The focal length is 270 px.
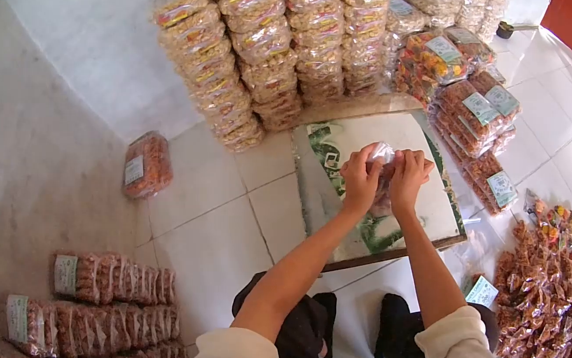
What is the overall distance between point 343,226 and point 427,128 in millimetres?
474

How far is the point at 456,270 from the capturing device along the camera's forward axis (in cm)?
64.3

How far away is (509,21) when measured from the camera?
1.020 m

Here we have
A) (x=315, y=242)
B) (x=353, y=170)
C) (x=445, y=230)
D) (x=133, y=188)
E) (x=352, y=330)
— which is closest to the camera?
(x=315, y=242)

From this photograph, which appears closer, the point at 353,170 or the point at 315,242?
the point at 315,242

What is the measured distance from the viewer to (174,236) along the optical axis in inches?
34.90

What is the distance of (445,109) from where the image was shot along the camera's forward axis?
722 mm

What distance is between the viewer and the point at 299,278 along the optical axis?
13.09 inches

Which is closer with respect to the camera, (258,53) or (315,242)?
(315,242)

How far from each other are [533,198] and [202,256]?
1209 mm

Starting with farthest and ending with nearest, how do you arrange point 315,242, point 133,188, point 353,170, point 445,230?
1. point 133,188
2. point 445,230
3. point 353,170
4. point 315,242

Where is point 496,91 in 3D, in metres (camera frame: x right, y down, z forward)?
(0.655, -0.295, 0.627)

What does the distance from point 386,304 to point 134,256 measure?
864 millimetres

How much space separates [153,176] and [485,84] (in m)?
1.158

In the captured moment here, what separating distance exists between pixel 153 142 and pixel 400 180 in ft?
2.995

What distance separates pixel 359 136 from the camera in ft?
2.257

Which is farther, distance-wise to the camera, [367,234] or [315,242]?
[367,234]

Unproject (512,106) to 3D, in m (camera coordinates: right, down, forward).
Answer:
(0.701, -0.247, 0.598)

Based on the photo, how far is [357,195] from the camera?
425mm

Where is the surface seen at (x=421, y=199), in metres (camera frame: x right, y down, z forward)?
(0.341, 0.050, 0.619)

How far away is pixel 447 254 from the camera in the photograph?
672mm

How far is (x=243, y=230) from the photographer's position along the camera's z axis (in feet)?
2.843

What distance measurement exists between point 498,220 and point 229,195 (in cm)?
92.4
